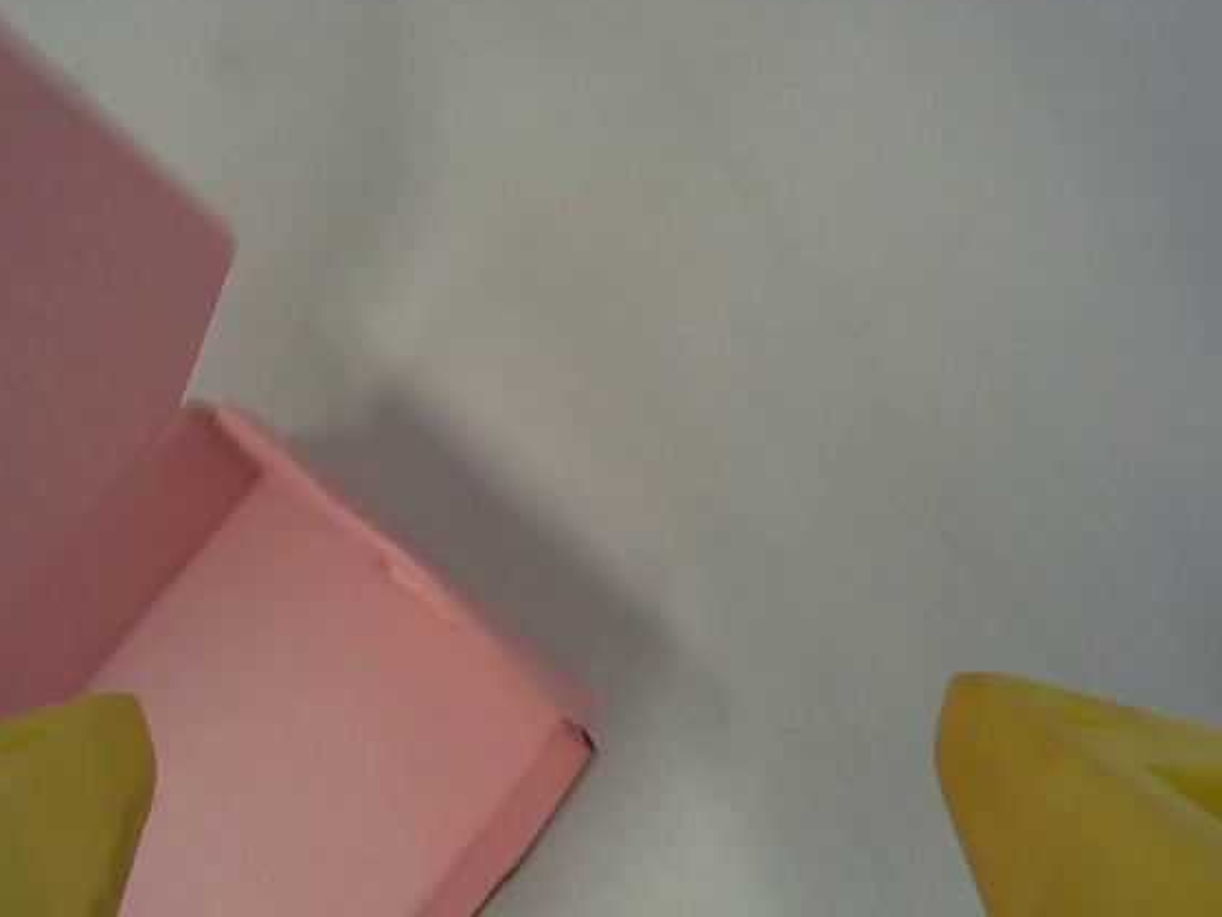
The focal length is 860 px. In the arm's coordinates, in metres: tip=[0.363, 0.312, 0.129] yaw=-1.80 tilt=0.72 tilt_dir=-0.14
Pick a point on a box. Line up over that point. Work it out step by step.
Box: at (44, 531)
Where the gripper would land: (567, 665)
Error right in the image ≈ -0.101 m
Error up in the image ≈ 0.027 m
Image right, in the arm's axes = (cos(yaw), sin(yaw)) = (cos(-1.80), sin(-1.80)) = (-0.227, -0.974)
Image up, in the arm's axes = (-sin(yaw), cos(yaw)) = (0.974, -0.227)
Move = error right · image right + error up · image up = -0.101 · (-0.227, -0.974) + 0.027 · (0.974, -0.227) = (0.049, 0.092) m
New position = tip + move = (0.363, 0.312) + (0.049, 0.092) = (0.412, 0.404) m
Length of the move = √(0.049² + 0.092²) = 0.104 m
Lined up before the move (within 0.02 m)? 0.104 ≥ 0.02, so no
